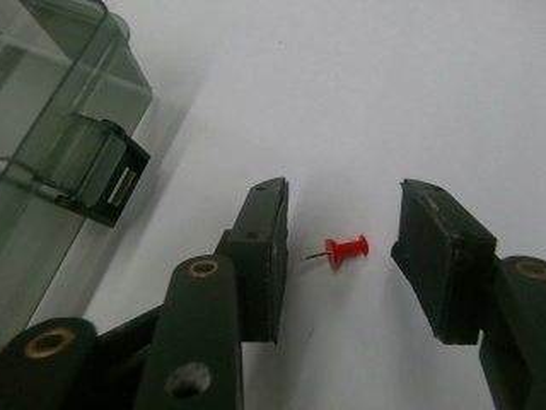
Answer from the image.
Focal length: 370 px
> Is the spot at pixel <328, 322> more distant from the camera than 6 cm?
yes
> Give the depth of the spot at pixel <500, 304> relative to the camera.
Close to 6 cm.
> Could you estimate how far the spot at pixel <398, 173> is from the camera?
Its depth is about 13 cm.
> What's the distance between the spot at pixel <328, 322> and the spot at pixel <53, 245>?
My estimate is 9 cm.
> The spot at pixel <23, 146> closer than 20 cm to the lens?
yes
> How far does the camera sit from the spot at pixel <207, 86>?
Roughly 14 cm from the viewpoint.
